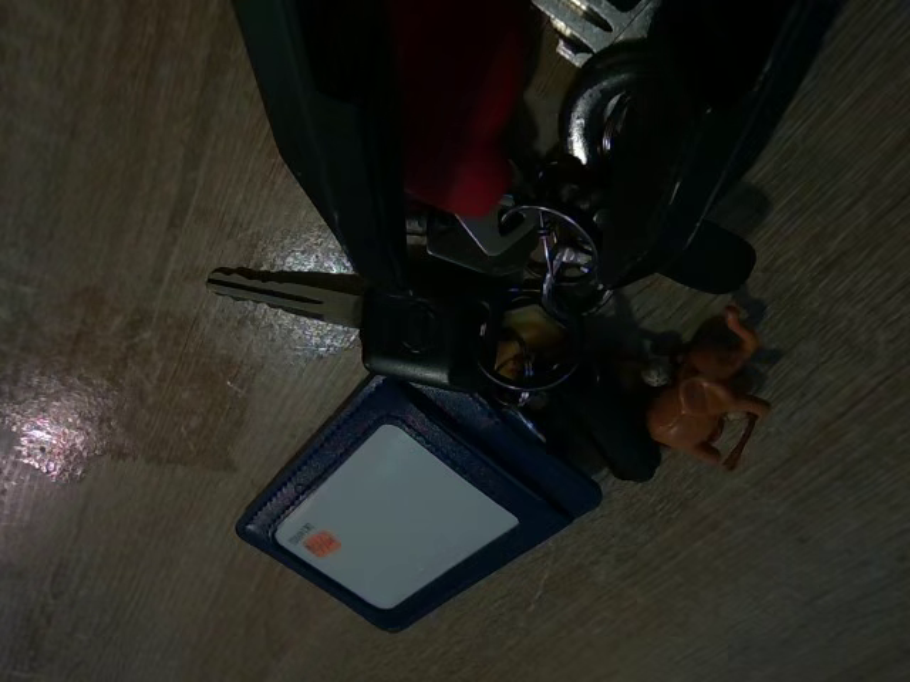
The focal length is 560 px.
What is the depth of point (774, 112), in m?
0.067
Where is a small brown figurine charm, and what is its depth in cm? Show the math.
Position in the image: (690, 408)
Edge pixels: (683, 451), (757, 337)
Size in the image = √((757 − 683)² + (451 − 337)²) = 136 px
Physical size ≈ 3.2 cm
Depth = focal length × physical size ÷ size in the image = 560 × 3.2 ÷ 136 = 13.2 cm
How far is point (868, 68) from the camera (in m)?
0.105
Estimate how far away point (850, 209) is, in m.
0.118
